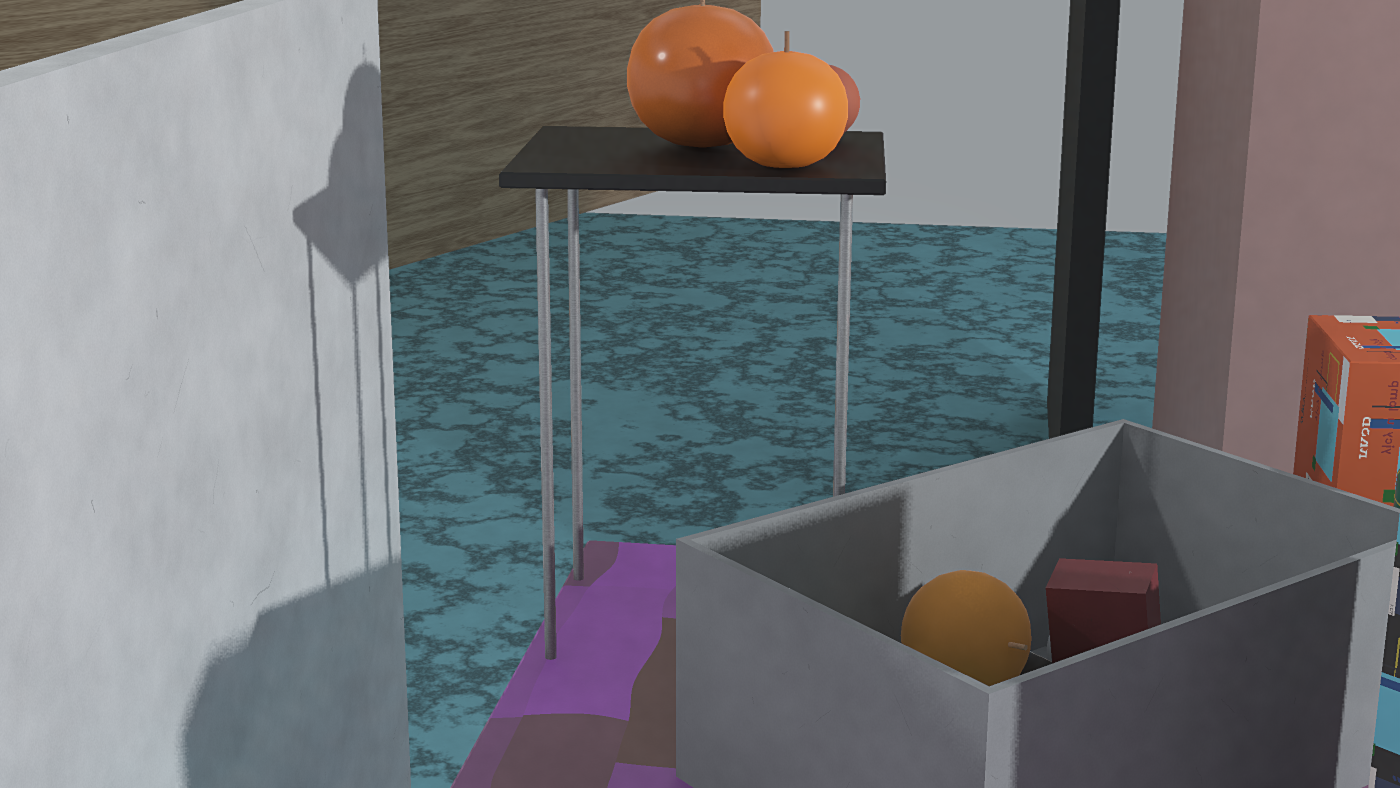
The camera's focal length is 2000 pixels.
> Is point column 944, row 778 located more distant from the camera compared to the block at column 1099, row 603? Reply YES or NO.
NO
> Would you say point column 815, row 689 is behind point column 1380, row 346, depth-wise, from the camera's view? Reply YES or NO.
NO
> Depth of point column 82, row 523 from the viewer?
81.7 cm
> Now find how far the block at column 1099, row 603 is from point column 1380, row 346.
24.3 cm
